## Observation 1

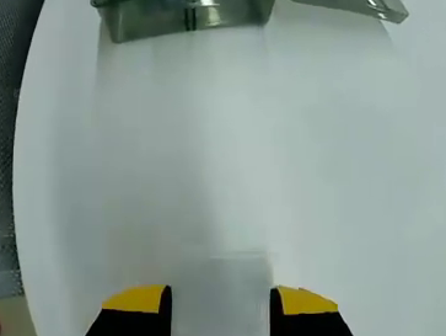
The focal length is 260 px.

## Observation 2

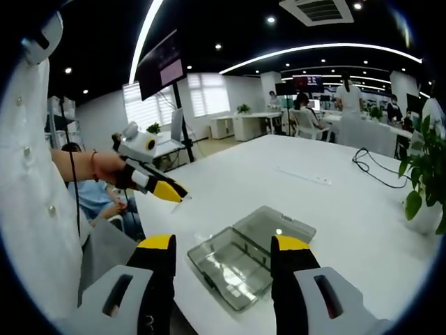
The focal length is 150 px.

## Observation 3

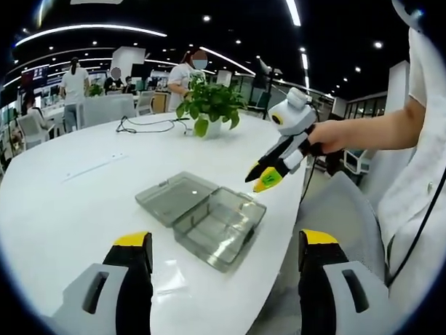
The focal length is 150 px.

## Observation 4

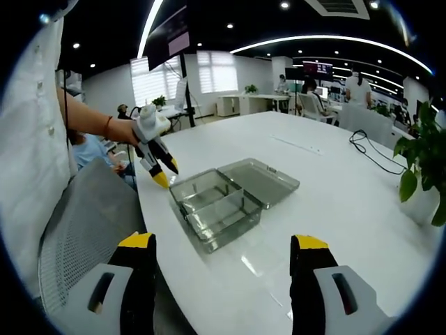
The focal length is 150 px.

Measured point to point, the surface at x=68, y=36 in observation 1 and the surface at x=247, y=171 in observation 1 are 169 mm apart.
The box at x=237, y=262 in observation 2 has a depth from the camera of 267 mm.
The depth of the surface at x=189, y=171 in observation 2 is 782 mm.
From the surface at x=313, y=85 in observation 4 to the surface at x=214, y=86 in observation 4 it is 4212 mm.
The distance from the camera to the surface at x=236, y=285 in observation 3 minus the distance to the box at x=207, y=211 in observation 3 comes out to -128 mm.
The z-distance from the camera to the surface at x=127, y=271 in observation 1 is 124 mm.
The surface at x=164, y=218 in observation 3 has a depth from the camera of 255 mm.
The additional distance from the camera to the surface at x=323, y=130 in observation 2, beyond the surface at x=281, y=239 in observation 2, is 1624 mm.
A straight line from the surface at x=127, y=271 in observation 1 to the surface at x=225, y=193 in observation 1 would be 67 mm long.
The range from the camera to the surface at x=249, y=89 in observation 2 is 6005 mm.
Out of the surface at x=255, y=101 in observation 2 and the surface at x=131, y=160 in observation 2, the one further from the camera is the surface at x=255, y=101 in observation 2.
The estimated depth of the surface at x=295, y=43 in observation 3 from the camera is 2636 mm.
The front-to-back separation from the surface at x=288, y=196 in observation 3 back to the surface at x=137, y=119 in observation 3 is 529 mm.
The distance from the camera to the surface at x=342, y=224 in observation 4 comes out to 205 mm.
